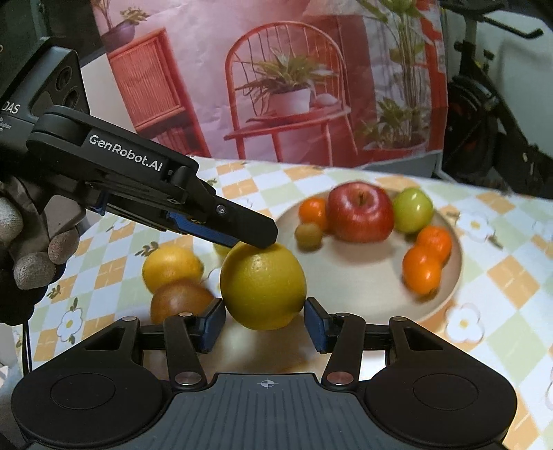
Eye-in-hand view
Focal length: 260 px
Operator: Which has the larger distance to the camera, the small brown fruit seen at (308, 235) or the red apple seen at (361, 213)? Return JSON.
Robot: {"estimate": "small brown fruit"}
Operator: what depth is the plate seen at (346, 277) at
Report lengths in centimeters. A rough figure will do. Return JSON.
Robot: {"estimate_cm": 23}
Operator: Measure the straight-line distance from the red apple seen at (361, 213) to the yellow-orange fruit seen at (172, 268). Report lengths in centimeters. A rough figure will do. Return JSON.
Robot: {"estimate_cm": 18}
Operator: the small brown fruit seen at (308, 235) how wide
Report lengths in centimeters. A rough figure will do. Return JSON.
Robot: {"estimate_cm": 3}
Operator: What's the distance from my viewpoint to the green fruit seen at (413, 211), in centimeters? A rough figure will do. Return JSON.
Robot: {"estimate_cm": 23}
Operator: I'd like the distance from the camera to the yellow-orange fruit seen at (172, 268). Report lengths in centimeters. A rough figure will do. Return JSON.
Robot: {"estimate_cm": 24}
